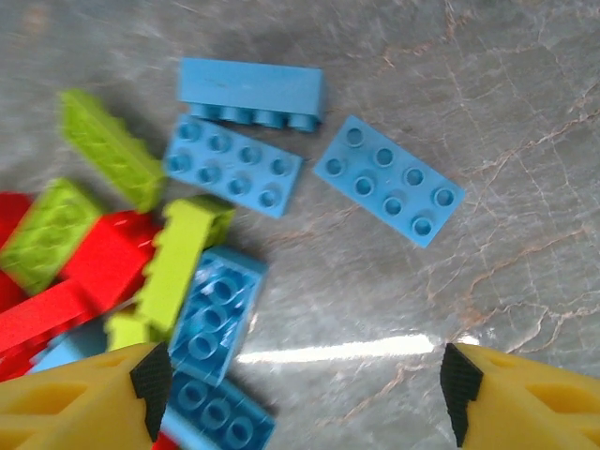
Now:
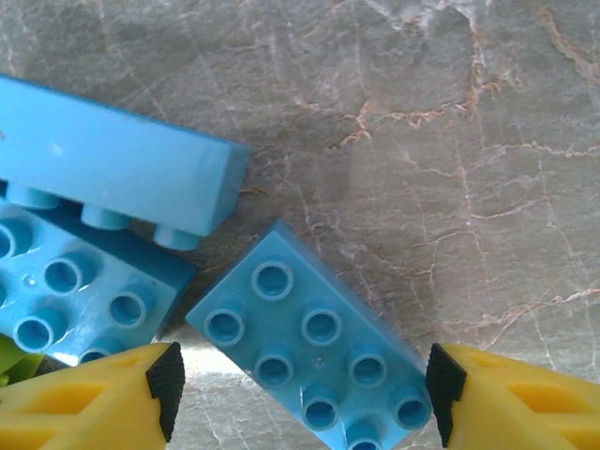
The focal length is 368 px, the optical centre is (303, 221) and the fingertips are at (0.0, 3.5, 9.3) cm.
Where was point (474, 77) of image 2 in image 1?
[449, 19]
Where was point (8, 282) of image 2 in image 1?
[220, 166]
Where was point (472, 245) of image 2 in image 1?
[467, 118]
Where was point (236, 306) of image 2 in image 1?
[338, 155]
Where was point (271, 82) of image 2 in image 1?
[334, 48]
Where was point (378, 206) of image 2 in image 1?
[404, 105]
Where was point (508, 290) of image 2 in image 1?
[496, 142]
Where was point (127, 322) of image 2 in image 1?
[280, 173]
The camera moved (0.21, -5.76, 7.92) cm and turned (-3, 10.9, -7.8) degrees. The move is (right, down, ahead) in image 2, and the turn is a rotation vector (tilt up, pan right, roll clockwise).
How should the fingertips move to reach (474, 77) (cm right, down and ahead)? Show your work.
In image 1: (449, 19)
Lens distortion: small
Without the rotation = (449, 19) rotated by (3, -10.9, 7.8) degrees = (402, 23)
Shift in x = 402 - 474 = -72 px
Pixels from centre = 402 - 303 = 99 px
Depth = (focal length × move right - pixels from centre × move ahead) / shift = (368 × 0.21 - 99 × 7.92) / (-72) = (77.28 - 784.08) / (-72) = -706.8 / (-72) = 9.8 cm
Right of the camera = (x - centre x) × depth / focal length = (474 - 303) × 9.8 / 368 = 4.6 cm
Down from the camera = (y - centre y) × depth / focal length = (77 - 221) × 9.8 / 368 = -3.8 cm
Offset = (right, down, depth) - fingertips = (4.6, -3.8, 9.8) - (0.0, 3.5, 9.3) = (4.6, -7.3, 0.5) cm
Between the fingers? no
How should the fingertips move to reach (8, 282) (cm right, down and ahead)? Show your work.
In image 1: (220, 166)
Lens distortion: small
Without the rotation = (220, 166) rotated by (3, -10.9, 7.8) degrees = (152, 125)
Shift in y = 125 - 282 = -157 px
Pixels from centre = 125 - 221 = -96 px
Depth = (focal length × move down - pixels from centre × move ahead) / shift = (368 × (-5.76) - (-96) × 7.92) / (-157) = (-2119.68 - (-760.32)) / (-157) = -1359.36 / (-157) = 8.7 cm
Right of the camera = (x - centre x) × depth / focal length = (8 - 303) × 8.7 / 368 = -7.0 cm
Down from the camera = (y - centre y) × depth / focal length = (282 - 221) × 8.7 / 368 = 1.4 cm
Offset = (right, down, depth) - fingertips = (-7.0, 1.4, 8.7) - (0.0, 3.5, 9.3) = (-7.0, -2.1, -0.6) cm
Between the fingers? no
